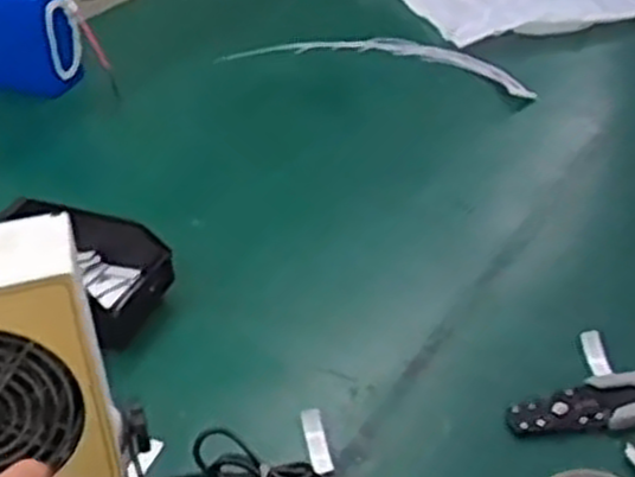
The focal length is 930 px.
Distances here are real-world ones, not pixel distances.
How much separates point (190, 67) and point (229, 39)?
0.085 m

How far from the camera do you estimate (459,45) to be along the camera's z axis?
1.297 meters

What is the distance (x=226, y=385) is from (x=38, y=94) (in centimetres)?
58.2

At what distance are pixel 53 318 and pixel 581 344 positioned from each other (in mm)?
470

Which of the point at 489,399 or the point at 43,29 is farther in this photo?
the point at 43,29

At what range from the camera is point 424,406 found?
73.8 centimetres

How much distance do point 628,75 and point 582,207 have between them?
0.291 meters

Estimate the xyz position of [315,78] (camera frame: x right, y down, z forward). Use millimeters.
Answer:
(-2, -213, 1248)

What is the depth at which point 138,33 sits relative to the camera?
134.9 cm

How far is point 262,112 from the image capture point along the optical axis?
1.196 metres

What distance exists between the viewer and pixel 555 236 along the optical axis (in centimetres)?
97.7

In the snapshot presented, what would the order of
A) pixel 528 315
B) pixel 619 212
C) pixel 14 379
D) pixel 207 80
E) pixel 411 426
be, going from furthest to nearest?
1. pixel 207 80
2. pixel 619 212
3. pixel 528 315
4. pixel 411 426
5. pixel 14 379

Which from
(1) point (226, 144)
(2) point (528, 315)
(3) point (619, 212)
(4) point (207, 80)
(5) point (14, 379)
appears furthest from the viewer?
(4) point (207, 80)

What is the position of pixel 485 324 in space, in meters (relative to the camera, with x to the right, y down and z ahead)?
(0.150, 0.077, 0.830)

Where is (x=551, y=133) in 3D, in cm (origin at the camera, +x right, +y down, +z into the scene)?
(28.0, -12.6, 111.8)

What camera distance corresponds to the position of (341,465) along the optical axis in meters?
0.699

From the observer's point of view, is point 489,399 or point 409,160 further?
point 409,160

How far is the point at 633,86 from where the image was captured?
1.183 meters

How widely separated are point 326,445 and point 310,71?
67.9 cm

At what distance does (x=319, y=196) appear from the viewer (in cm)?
104.4

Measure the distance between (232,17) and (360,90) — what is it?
278mm

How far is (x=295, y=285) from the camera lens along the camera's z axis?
92.9 centimetres

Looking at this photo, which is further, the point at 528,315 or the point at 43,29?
the point at 43,29
